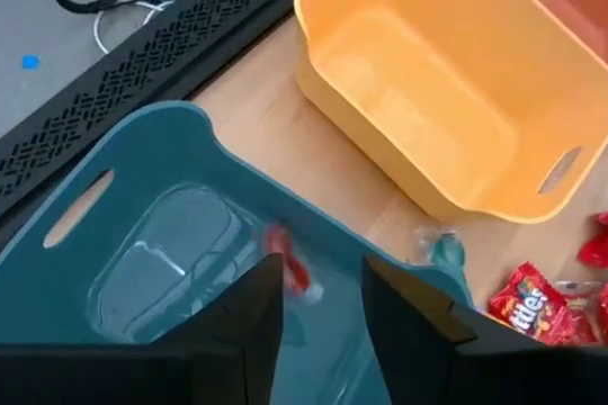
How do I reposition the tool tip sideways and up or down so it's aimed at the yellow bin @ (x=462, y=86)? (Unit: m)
right by 0.130 metres, then up by 0.046 metres

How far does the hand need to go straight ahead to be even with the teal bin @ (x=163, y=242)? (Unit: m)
0.116 metres

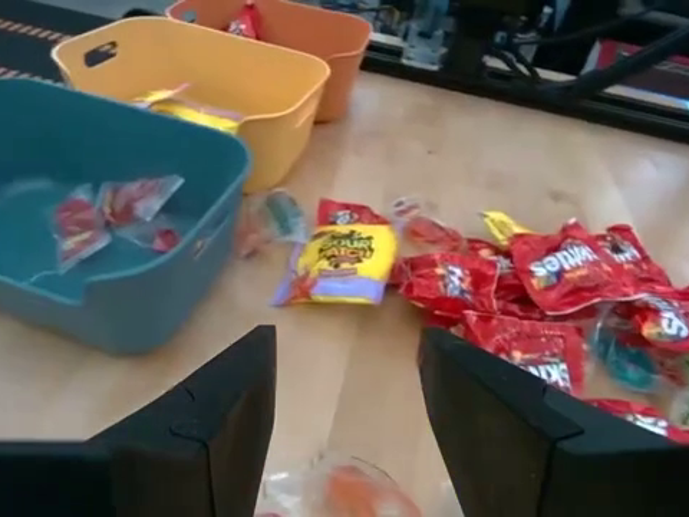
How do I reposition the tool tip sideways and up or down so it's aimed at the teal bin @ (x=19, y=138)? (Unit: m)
left by 0.224 metres, then up by 0.026 metres

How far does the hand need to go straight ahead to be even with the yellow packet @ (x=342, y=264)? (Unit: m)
0.191 metres

